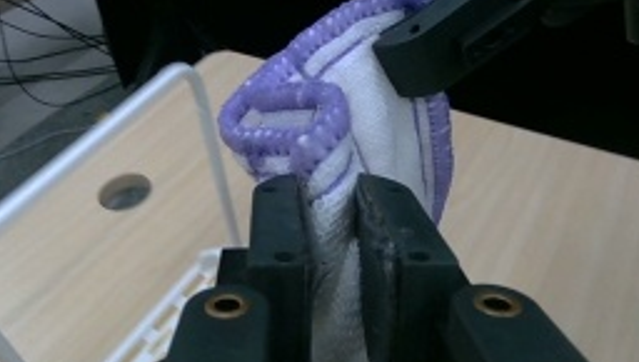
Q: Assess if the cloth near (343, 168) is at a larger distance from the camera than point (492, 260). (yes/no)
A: no
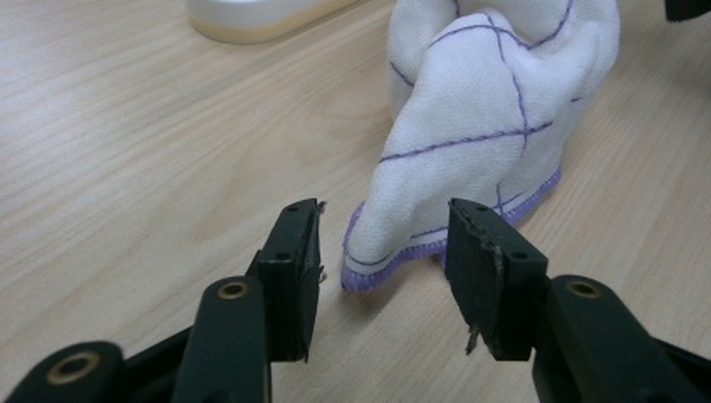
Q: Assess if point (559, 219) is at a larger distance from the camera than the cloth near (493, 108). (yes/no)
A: yes
